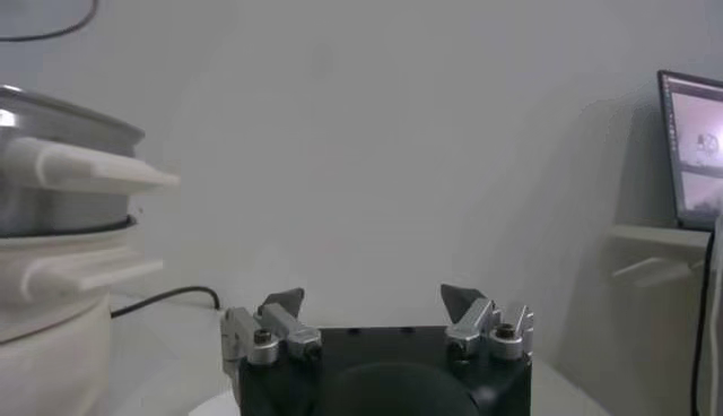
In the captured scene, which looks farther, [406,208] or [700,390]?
[406,208]

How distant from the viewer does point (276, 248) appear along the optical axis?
0.572m

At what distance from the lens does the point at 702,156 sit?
0.546 m

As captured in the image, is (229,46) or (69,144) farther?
(229,46)

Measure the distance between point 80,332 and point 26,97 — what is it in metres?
0.157

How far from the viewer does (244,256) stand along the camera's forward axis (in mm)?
570

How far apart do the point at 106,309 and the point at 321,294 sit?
322 mm

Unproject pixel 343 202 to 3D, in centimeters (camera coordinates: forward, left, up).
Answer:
(57.6, 3.2, 1.8)

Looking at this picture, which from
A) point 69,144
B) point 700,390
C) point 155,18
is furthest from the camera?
point 155,18

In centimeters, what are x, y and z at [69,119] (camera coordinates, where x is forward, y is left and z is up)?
(20.9, 16.7, 5.4)

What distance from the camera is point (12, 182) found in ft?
0.609

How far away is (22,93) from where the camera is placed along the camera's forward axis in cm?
18.2

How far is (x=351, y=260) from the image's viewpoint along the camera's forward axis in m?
0.581

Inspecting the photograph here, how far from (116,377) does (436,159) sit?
1.577 feet

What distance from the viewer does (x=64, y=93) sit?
0.548 meters

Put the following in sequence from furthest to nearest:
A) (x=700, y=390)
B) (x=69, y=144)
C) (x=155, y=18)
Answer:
(x=155, y=18) → (x=700, y=390) → (x=69, y=144)

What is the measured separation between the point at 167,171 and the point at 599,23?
720 mm

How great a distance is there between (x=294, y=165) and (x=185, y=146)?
166mm

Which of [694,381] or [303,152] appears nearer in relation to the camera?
[694,381]

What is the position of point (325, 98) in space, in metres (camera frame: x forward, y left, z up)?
(0.568, 0.059, 0.176)

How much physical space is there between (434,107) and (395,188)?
138mm

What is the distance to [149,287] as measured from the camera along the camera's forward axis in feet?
1.853

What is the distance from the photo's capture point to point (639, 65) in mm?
603
